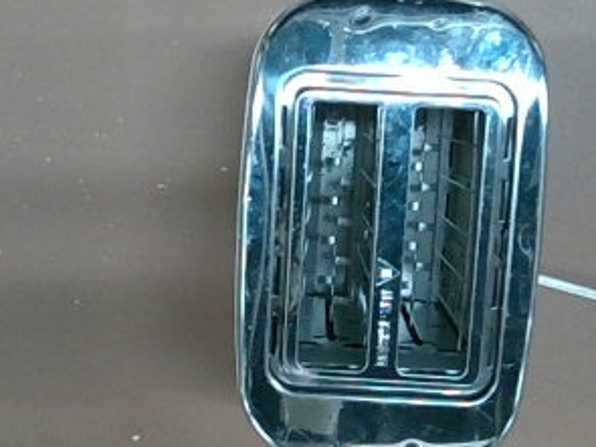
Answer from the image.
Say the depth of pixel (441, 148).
437 millimeters.

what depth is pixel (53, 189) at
581 millimeters.

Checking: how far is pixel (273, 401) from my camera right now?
413 millimeters.

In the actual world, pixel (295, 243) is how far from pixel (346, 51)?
99 millimeters.

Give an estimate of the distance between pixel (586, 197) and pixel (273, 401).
299 millimeters.

